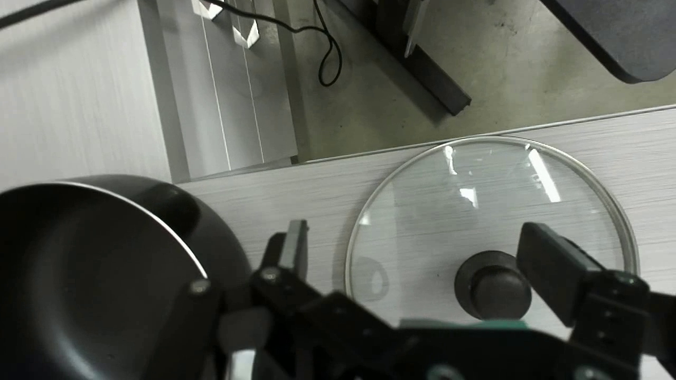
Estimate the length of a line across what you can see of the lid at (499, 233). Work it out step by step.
True size ≈ 24.3 cm
Opposite edges: (355, 225), (635, 241)
Size in the image = √((635 - 355)² + (241 - 225)²) = 280 px
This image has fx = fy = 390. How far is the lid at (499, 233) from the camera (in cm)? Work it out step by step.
Distance = focal length · true size / size in the image = 390 · 24.3 / 280 = 33.8 cm
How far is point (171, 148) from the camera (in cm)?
38.3
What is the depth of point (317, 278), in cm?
38.2
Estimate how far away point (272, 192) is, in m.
0.380
